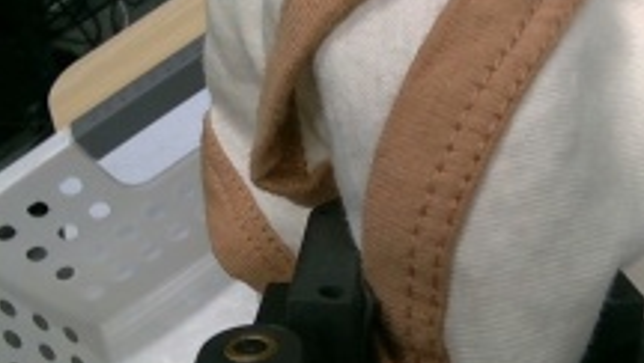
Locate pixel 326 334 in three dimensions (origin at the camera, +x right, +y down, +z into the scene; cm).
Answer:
(0.1, 1.8, 7.7)

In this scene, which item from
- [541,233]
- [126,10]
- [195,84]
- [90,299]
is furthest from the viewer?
[126,10]

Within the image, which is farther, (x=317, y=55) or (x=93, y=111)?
(x=93, y=111)

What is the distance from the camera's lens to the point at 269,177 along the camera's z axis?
3.88 inches

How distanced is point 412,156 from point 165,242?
0.733 ft

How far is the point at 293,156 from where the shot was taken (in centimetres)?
9.7

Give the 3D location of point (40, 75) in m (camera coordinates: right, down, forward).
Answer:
(-0.601, -0.224, 1.489)

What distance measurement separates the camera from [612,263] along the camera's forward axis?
72mm

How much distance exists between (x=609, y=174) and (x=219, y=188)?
6.4 cm

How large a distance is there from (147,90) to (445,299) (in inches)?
7.51

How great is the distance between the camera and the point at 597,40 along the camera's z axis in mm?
69

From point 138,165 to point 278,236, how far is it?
0.564ft

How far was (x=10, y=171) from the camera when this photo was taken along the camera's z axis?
24.7cm

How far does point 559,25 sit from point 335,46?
26mm

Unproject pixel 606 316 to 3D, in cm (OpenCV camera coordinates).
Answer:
(3.5, 1.7, 7.6)

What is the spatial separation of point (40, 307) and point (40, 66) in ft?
4.47

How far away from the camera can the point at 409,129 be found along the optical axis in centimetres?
7.1

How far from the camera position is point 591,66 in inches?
2.69

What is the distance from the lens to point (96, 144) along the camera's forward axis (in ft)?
0.81

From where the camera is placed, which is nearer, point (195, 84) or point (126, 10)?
point (195, 84)

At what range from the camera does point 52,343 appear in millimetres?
256

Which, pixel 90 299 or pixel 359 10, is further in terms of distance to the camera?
pixel 90 299

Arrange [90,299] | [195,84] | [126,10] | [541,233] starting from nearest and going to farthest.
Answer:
[541,233], [195,84], [90,299], [126,10]
